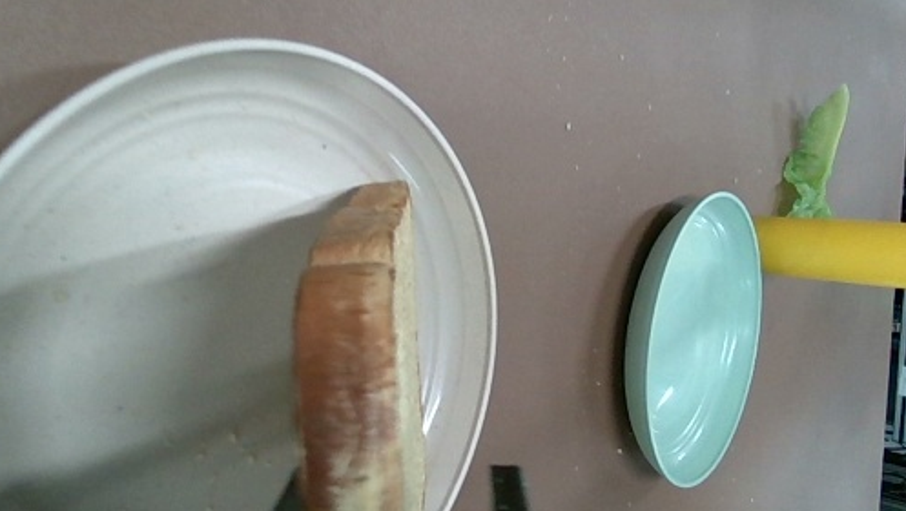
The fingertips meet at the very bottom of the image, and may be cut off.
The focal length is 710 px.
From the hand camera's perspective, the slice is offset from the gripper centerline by 0.053 m up.
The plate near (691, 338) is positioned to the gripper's right.
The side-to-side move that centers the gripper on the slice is 0.004 m to the left.
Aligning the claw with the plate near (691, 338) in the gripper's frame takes 0.183 m to the right and 0.041 m down.
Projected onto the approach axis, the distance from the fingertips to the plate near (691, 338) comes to 0.344 m.
